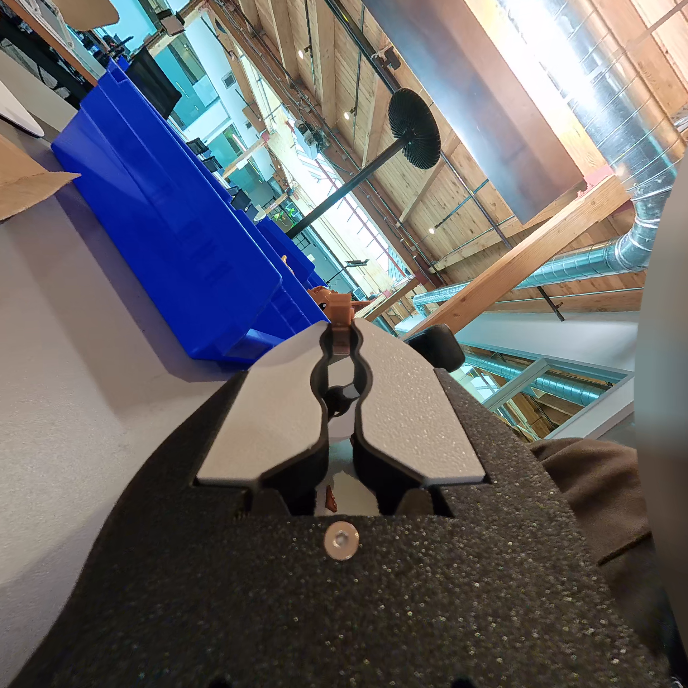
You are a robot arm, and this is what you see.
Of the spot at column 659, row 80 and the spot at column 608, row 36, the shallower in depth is the spot at column 608, row 36.
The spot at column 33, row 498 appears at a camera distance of 97 mm.
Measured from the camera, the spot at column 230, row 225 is 231 mm away.
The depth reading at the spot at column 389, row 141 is 4824 mm.
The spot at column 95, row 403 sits 139 mm from the camera.
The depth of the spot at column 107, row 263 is 231 mm.
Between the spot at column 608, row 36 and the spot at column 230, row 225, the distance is 2201 mm.
